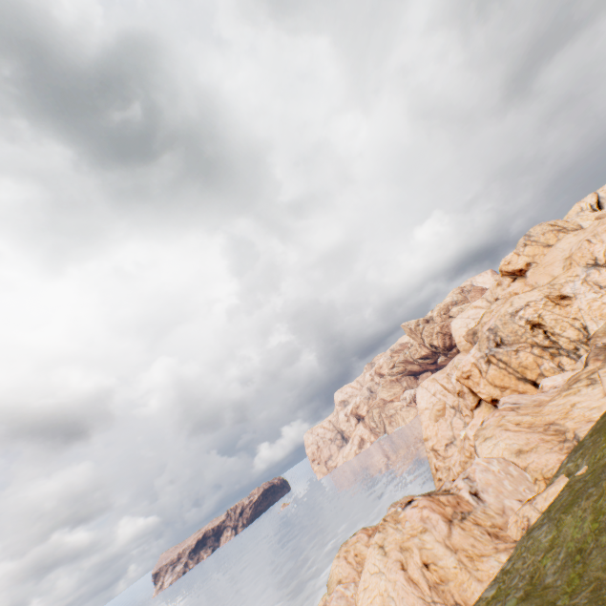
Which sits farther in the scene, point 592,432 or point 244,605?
point 244,605

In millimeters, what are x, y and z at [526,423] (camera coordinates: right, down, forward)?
(22761, 12262, 30962)

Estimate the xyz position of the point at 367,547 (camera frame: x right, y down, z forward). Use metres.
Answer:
(9.21, 34.47, 42.91)

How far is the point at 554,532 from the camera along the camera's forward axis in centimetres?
1658

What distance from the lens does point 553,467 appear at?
999 inches

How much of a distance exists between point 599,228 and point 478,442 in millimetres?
40792

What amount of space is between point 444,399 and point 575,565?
68332 mm

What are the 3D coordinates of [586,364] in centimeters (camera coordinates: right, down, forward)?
(3114, 673, 3339)

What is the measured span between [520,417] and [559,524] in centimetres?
1791

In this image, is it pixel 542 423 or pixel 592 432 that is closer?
pixel 592 432

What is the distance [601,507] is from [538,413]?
803 inches

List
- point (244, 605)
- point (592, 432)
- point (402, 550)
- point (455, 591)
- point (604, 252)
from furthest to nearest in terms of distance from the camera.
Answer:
point (244, 605)
point (604, 252)
point (592, 432)
point (402, 550)
point (455, 591)

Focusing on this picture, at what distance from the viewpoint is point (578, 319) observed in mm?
46241

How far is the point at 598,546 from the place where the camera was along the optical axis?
12912mm

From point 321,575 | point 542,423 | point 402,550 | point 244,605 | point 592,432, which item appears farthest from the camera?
point 244,605

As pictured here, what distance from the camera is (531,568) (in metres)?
16.0

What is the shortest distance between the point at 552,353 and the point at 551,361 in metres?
1.21

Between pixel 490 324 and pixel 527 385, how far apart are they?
37.1ft

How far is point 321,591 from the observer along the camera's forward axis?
6000 cm

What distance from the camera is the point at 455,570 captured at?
1954 centimetres

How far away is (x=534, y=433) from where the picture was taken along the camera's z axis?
1139 inches

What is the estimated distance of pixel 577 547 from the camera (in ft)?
45.9

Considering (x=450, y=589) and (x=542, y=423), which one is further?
(x=542, y=423)
